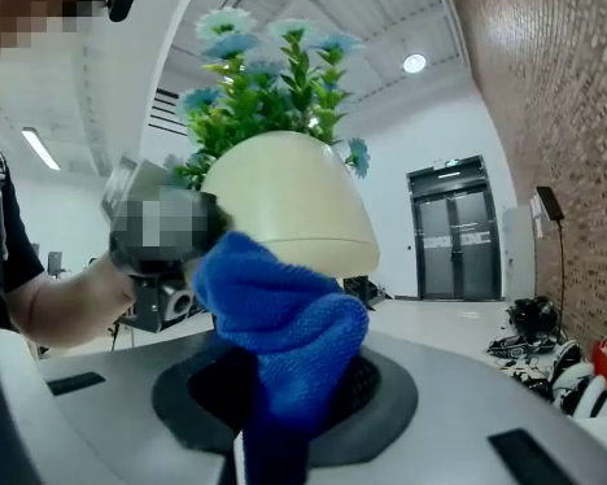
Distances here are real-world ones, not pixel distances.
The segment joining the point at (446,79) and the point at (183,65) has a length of 6.74 meters.
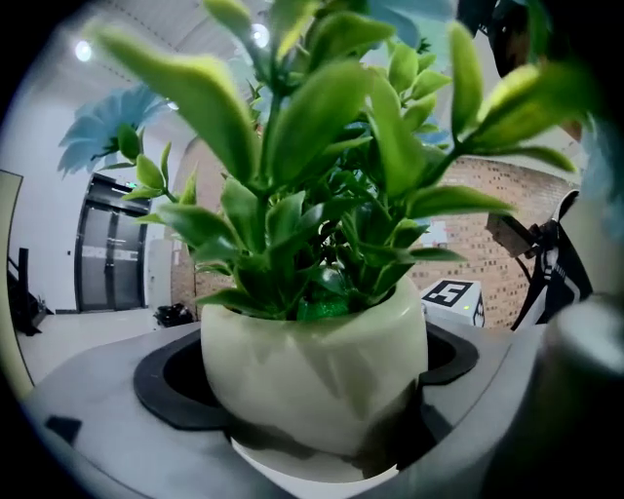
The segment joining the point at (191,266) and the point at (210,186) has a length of 1.60 meters.
